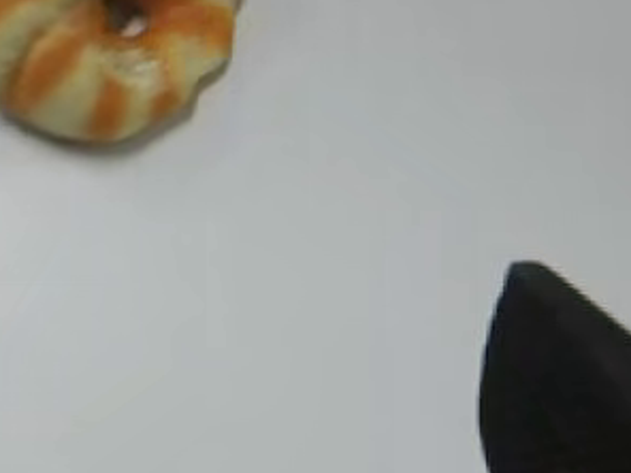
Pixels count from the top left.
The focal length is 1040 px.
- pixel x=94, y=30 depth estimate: 34 cm
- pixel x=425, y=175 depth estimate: 37 cm
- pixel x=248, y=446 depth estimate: 33 cm
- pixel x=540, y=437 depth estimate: 11 cm
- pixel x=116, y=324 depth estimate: 34 cm
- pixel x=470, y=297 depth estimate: 36 cm
